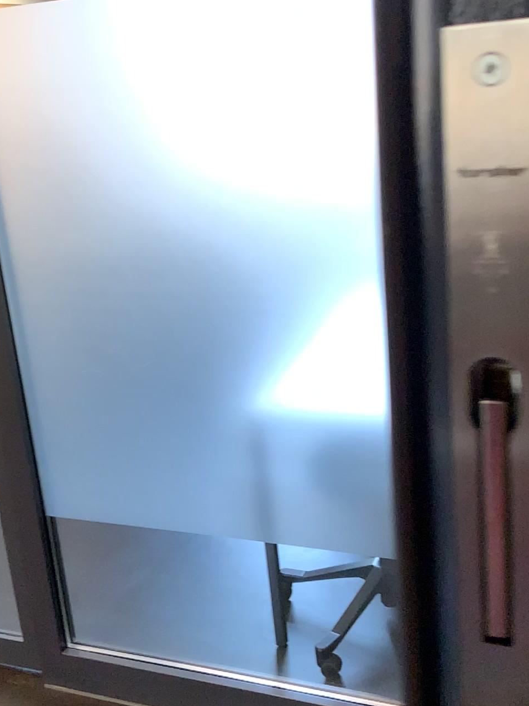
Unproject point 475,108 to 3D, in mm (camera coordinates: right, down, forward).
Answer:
(64, -75, 268)

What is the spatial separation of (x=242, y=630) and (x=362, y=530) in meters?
0.82

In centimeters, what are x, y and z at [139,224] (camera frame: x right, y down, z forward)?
(-27, -28, 193)

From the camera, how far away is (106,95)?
186 cm

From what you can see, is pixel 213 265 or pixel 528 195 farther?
pixel 213 265

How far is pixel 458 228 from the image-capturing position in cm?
28

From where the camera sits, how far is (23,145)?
197 centimetres

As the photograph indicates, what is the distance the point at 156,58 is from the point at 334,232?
512 millimetres

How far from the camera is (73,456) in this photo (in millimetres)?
2223

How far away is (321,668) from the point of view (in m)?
2.40

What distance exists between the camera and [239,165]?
5.91 ft

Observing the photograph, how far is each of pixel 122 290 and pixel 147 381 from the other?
0.22 meters

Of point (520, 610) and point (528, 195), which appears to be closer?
point (528, 195)

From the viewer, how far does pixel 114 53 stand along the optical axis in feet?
5.97

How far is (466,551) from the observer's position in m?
0.32

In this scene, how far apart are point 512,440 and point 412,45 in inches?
5.3

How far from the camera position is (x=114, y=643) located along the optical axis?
2610mm

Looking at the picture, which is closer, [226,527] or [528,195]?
[528,195]

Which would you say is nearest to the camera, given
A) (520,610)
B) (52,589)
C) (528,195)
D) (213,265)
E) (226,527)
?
(528,195)

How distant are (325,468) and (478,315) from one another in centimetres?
169

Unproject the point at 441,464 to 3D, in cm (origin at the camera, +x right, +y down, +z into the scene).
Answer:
(6, 4, 30)

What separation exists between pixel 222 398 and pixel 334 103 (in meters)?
0.70

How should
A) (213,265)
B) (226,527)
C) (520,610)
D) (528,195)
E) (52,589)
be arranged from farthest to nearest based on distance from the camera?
(52,589) > (226,527) > (213,265) > (520,610) > (528,195)
